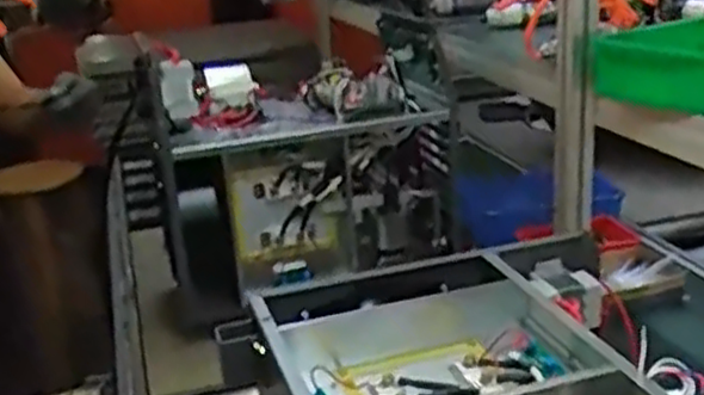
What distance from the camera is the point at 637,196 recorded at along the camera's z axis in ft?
6.643

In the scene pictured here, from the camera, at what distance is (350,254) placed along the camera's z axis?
149.9cm

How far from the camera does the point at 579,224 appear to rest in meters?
1.208

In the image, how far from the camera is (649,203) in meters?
2.023

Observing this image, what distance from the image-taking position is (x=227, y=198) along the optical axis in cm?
139.0

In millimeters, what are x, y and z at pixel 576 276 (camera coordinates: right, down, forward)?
(270, 95, 991)

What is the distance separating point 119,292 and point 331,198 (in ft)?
1.497

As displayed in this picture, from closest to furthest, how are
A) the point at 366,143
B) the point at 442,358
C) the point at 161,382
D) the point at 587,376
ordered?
1. the point at 587,376
2. the point at 442,358
3. the point at 161,382
4. the point at 366,143

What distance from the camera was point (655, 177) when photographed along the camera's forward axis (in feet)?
6.607

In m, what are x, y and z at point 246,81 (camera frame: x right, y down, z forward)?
(-0.195, -0.214, 1.551)

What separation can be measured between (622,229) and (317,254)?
0.583m

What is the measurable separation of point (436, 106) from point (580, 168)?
341 millimetres

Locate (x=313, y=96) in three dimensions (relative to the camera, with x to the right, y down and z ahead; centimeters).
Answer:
(-6.9, -18.0, 148.8)

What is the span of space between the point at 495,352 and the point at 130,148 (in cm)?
217.9

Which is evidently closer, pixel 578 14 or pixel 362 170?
pixel 578 14

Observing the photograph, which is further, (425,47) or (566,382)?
(425,47)

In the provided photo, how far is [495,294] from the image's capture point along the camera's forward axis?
0.899 m

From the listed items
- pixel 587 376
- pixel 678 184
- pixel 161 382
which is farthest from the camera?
pixel 678 184

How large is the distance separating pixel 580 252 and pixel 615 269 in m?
0.481

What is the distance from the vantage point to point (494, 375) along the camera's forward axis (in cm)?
77.8

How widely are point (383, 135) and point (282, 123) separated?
180 mm

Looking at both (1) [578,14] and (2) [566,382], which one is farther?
(1) [578,14]

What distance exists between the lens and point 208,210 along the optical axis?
1399mm
